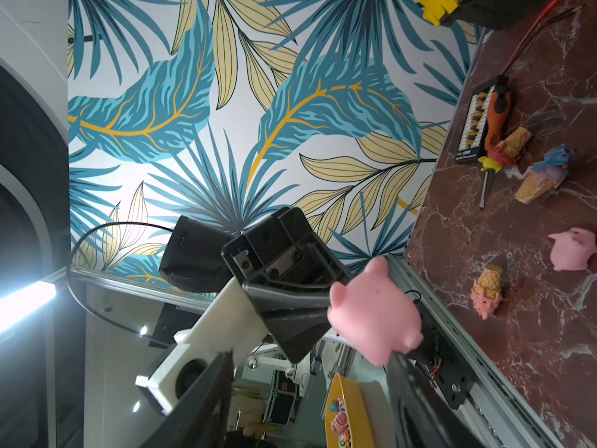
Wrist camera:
what depth is the piglet near <376, 314> at
Answer in metres.
Answer: 0.104
So is the point at <413, 49> further from the camera than 0.5 metres, would you say?
Answer: Yes.
which of the point at <297, 27> and the point at <211, 249> does the camera see from farther away
Answer: point at <297, 27>
What distance is the point at <423, 255> from the camera at? Answer in metres.
Answer: 0.581
